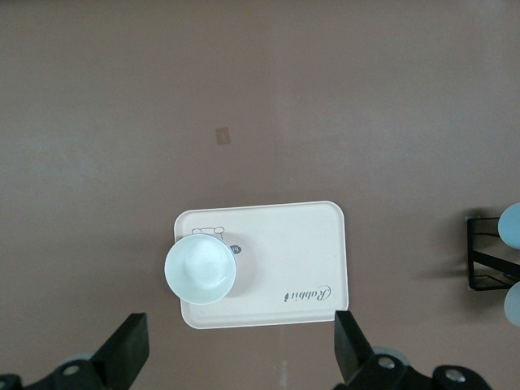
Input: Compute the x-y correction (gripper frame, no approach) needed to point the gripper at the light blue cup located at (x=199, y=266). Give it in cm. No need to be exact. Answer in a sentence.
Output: The alignment correction needed for the light blue cup located at (x=199, y=266) in the end effector's frame is 10 cm to the left and 9 cm down.
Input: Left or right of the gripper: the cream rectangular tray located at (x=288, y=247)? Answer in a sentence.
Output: Compared with the jaws, the cream rectangular tray located at (x=288, y=247) is off to the right.
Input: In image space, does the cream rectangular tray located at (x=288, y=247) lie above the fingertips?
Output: Yes.
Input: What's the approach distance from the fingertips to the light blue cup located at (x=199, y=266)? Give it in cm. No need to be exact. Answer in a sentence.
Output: The forward offset of the light blue cup located at (x=199, y=266) from the gripper's fingertips along the gripper's pointing direction is 39 cm.
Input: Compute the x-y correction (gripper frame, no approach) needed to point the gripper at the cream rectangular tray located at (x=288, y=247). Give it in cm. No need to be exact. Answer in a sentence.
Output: The in-plane displacement from the gripper axis to the cream rectangular tray located at (x=288, y=247) amounts to 6 cm to the right and 6 cm down.
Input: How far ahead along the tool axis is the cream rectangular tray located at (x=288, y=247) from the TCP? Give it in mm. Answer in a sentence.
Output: The cream rectangular tray located at (x=288, y=247) lies ahead of the gripper tips, along the gripper axis, by 406 mm.
